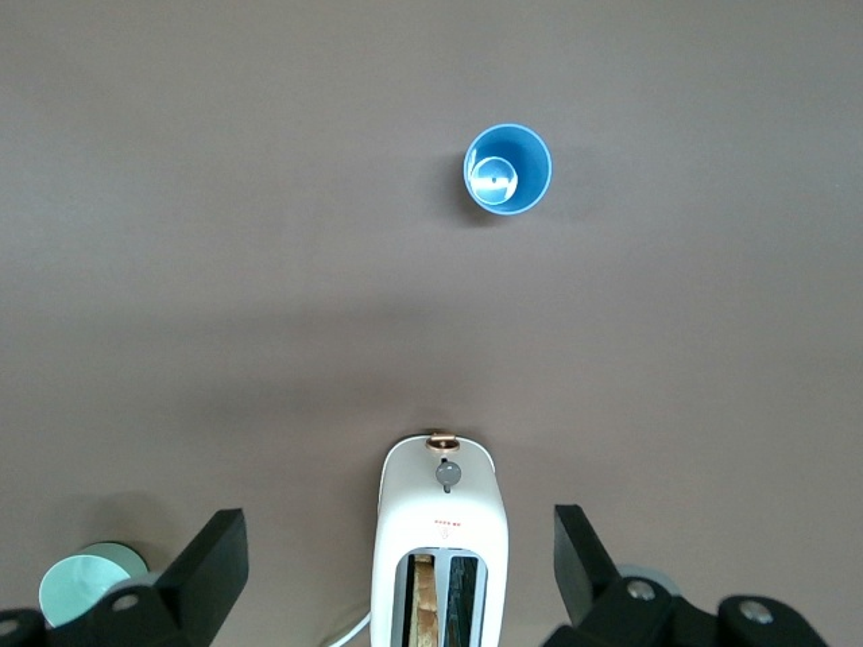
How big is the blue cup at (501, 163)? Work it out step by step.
True size ≈ 8.7 cm
Edge pixels: (476, 138), (538, 200)
Apparent size = √((538 - 476)² + (200 - 138)²) = 88 px
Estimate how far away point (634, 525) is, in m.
0.666
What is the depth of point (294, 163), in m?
0.586
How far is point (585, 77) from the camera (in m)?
0.574
